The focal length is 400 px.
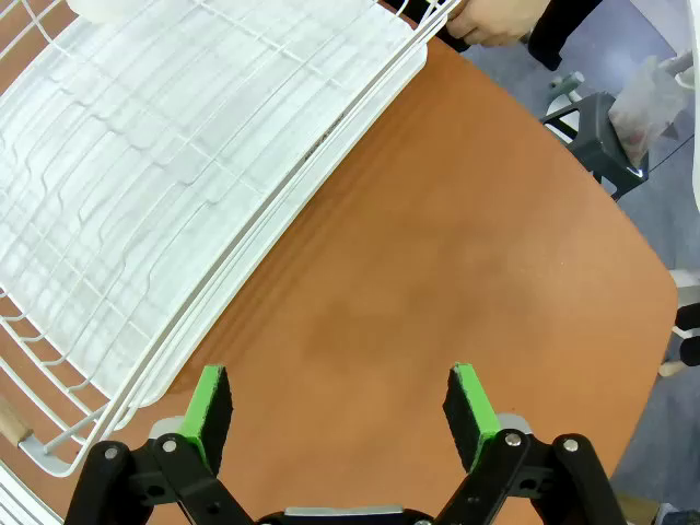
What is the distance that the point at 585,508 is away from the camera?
73 mm

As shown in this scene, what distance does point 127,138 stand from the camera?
283 millimetres

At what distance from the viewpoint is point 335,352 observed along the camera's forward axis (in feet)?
0.98

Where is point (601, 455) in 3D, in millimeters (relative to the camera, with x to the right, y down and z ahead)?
(275, 201, 340)

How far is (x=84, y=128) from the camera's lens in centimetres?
27.7

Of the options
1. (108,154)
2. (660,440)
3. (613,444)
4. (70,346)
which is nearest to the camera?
(70,346)

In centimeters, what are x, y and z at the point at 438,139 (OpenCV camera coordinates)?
(7.8, -11.9, 33.5)

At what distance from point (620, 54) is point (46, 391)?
8.071 feet

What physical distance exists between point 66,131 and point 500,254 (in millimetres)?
408

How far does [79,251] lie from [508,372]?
0.38 meters

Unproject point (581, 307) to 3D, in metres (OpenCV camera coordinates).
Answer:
(0.230, 0.036, 0.348)

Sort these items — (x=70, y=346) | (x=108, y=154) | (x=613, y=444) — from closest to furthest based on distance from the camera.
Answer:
(x=70, y=346) < (x=108, y=154) < (x=613, y=444)

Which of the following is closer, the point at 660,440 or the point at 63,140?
the point at 63,140

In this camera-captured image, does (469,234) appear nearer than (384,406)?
No

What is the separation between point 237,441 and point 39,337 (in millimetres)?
187

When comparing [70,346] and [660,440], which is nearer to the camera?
[70,346]

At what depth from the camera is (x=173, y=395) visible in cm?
27.3

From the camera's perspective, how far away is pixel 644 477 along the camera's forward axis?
1.17m

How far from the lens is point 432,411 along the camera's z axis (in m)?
0.31

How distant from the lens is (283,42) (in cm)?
31.8

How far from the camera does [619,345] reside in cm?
35.5

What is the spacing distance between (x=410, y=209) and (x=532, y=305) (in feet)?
0.47

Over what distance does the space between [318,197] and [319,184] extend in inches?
0.52
